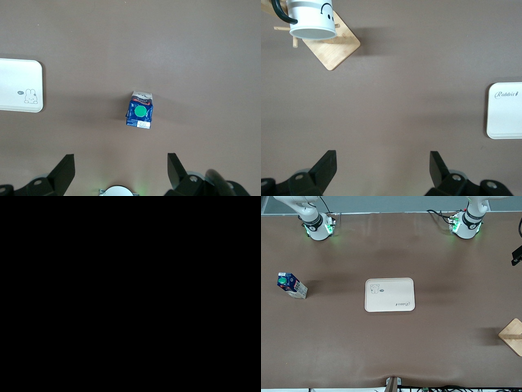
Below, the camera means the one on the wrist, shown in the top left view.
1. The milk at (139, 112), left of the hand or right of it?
right
